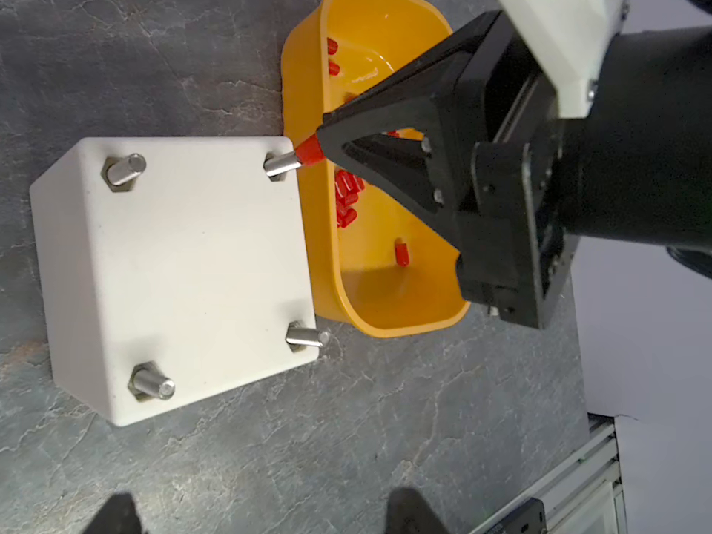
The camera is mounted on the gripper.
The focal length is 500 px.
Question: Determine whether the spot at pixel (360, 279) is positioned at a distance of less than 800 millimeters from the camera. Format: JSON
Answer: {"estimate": true}

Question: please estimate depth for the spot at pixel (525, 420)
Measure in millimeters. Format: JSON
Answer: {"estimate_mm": 619}

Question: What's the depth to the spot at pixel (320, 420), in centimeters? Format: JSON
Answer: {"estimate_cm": 40.0}

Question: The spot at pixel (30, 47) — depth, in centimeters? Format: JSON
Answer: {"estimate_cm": 25.0}

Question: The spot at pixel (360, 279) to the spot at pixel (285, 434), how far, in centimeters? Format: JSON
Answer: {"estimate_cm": 13.3}

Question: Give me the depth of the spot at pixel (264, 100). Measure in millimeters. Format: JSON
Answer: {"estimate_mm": 371}

